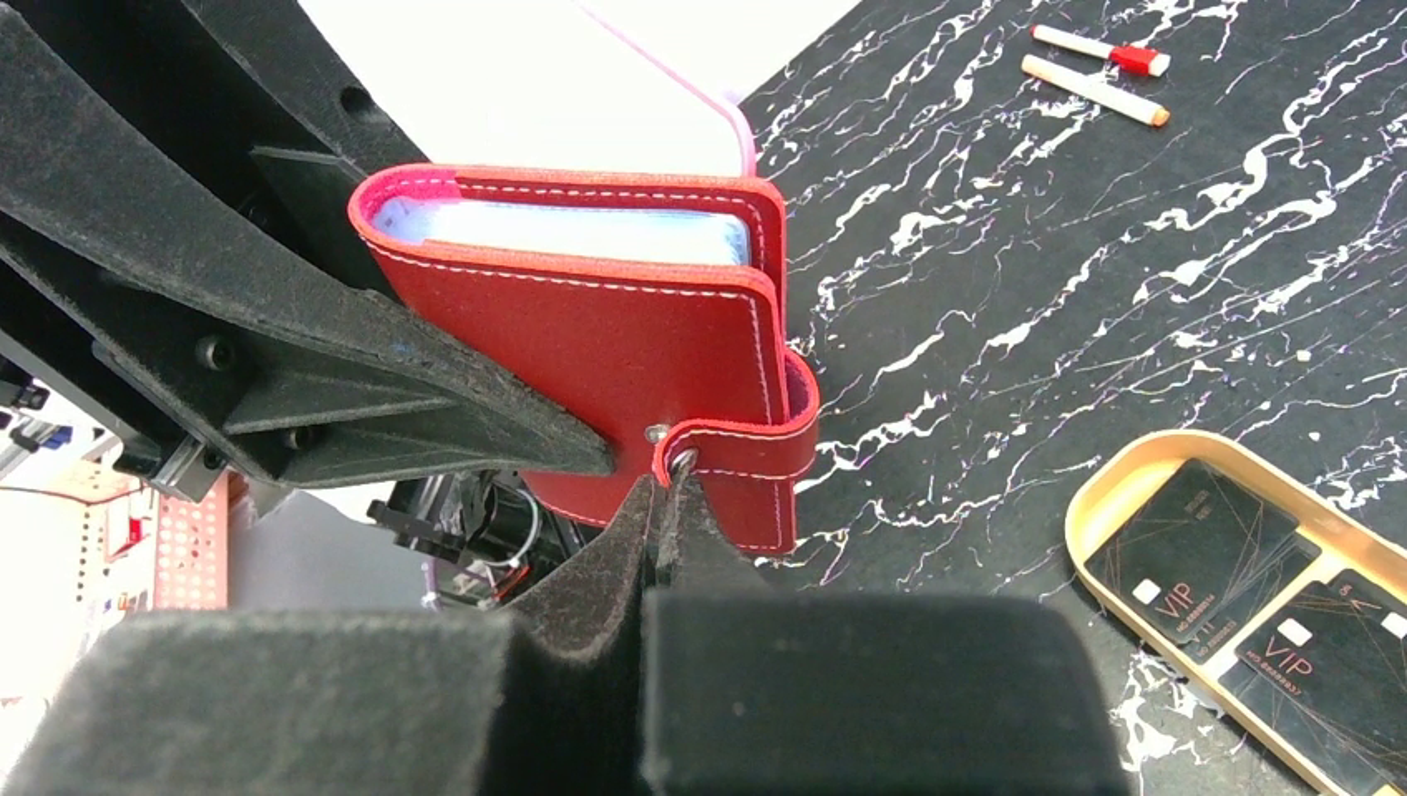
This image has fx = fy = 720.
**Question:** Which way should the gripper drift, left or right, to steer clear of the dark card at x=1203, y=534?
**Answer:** Left.

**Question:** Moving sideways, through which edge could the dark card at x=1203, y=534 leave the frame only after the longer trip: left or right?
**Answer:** Left.

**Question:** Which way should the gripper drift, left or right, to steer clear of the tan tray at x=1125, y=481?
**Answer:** Left.

